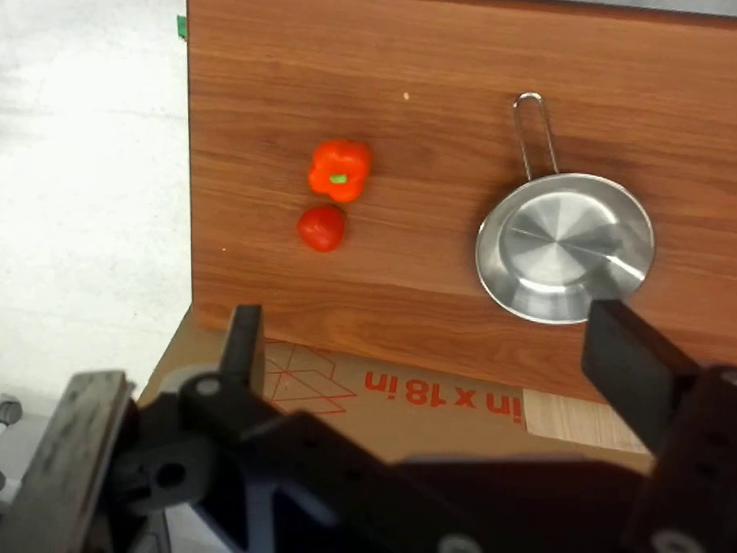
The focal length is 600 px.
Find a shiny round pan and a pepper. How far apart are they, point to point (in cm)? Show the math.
Shiny round pan: pixel (560, 244), depth ~ 50.3 cm
Pepper: pixel (340, 167), depth ~ 45.6 cm
Gap in the image plane ~ 19.6 cm
Depth gap = 50.3 - 45.6 = 4.7 cm
Distance = sqrt(gap in the image plane**2 + depth gap**2) = sqrt(19.6**2 + 4.7**2) = 20.2 cm
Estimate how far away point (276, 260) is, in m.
0.578
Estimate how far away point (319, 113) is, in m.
0.505
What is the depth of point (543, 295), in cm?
52.0
